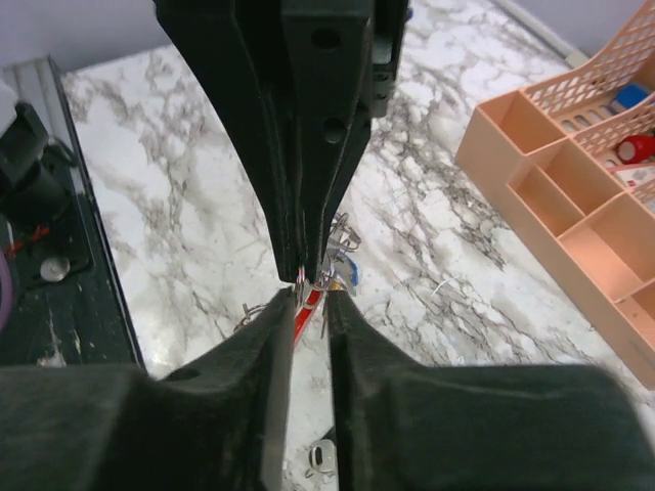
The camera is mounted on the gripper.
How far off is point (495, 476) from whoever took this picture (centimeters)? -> approximately 2.9 centimeters
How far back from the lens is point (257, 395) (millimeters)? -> approximately 63 millimeters
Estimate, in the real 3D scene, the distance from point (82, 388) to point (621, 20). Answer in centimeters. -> approximately 76.7 centimeters
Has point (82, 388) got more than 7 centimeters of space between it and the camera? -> no
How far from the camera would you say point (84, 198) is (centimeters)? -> approximately 47.5 centimeters
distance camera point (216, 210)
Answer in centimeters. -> approximately 47.3 centimeters
